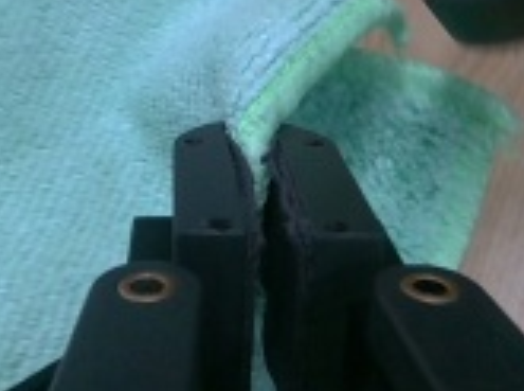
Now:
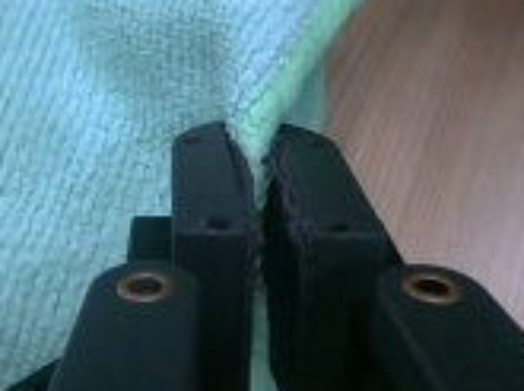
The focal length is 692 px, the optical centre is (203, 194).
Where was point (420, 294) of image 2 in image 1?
on the gripper
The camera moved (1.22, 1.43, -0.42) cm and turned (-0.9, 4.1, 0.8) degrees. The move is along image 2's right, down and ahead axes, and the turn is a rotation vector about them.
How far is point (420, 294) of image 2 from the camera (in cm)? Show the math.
Same point in image 1: it moves with the camera, so can't triangulate
Depth: about 7.2 cm
